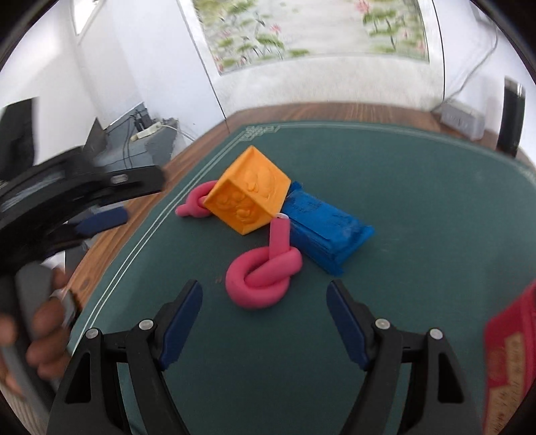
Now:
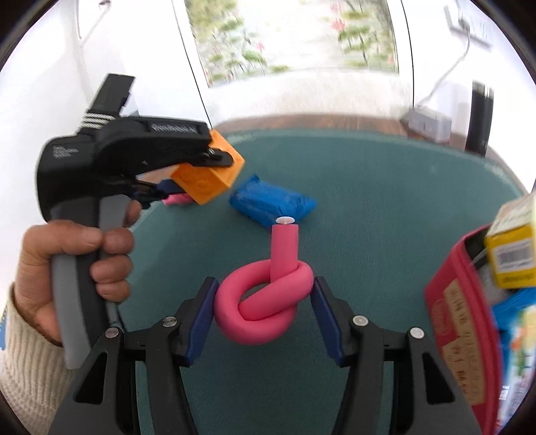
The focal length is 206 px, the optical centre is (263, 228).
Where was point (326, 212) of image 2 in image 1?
[383, 233]
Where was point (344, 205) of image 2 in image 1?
[400, 223]
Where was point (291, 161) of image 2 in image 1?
[328, 161]
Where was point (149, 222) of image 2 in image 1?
[160, 238]
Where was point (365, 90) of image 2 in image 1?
[394, 78]
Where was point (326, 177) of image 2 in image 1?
[374, 183]
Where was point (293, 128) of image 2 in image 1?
[321, 119]
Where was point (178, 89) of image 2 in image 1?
[186, 78]
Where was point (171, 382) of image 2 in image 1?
on the gripper
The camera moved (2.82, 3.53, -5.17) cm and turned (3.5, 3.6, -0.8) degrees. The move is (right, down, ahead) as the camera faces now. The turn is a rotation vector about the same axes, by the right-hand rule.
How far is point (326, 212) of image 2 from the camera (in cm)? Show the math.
In image 1: (383, 233)
Lens distortion: too large to triangulate
Estimated depth ≈ 22.6 cm
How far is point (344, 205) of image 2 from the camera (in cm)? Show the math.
In image 1: (400, 223)
Lens distortion: too large to triangulate
Estimated depth ≈ 22.9 cm
